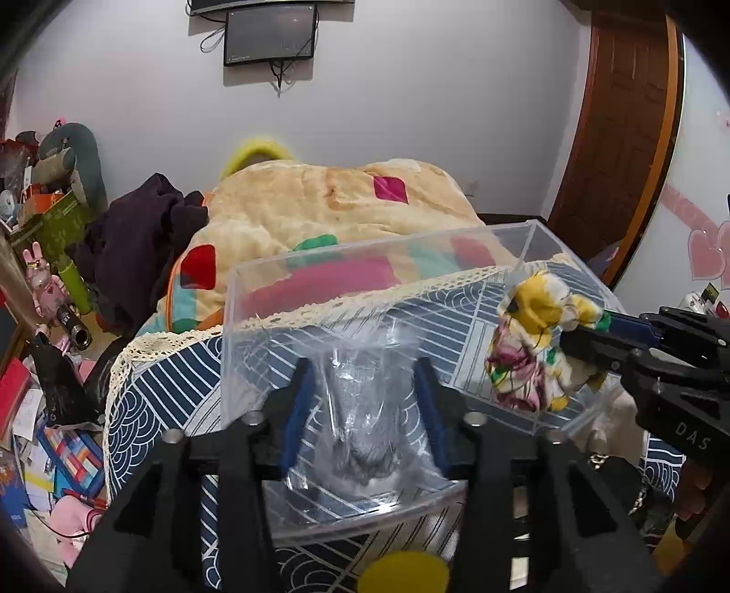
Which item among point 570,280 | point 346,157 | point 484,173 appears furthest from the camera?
point 484,173

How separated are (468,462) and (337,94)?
1.445 m

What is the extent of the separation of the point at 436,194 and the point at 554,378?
25.40 inches

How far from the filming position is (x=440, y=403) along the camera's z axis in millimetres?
84

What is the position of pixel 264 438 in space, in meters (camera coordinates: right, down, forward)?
(-0.030, 0.042, 0.071)

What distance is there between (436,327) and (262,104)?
1321 millimetres

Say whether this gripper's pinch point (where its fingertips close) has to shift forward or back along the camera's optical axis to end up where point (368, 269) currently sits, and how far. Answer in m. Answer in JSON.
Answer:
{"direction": "forward", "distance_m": 0.072}

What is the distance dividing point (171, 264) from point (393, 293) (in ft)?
1.532

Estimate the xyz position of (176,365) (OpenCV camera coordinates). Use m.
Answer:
(-0.160, 0.060, 0.193)

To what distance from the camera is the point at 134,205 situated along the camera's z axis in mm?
421

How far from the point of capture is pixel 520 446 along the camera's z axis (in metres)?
0.062

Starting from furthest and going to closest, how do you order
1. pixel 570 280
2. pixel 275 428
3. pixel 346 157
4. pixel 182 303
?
pixel 346 157 → pixel 182 303 → pixel 570 280 → pixel 275 428

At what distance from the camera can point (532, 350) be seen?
0.125 m

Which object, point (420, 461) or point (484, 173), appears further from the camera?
point (484, 173)

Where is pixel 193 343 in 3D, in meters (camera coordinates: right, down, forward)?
(-0.154, 0.043, 0.214)

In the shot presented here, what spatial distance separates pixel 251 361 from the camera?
0.157 metres

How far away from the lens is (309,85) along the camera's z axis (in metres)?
1.019

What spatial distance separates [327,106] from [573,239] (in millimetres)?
1969

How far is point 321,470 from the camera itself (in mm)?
142

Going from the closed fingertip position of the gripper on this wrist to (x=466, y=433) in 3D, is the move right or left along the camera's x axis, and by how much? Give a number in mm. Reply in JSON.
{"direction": "right", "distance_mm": 29}

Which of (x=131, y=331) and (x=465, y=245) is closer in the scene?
(x=465, y=245)

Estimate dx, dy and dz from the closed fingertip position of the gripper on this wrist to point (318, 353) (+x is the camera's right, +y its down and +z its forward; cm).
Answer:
(-3.5, 0.8, 7.2)

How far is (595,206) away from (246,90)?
90.18 inches

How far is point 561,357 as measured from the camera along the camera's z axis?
123mm

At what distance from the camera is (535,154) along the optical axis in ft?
5.216

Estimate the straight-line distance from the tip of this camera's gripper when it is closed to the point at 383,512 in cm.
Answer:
6.9
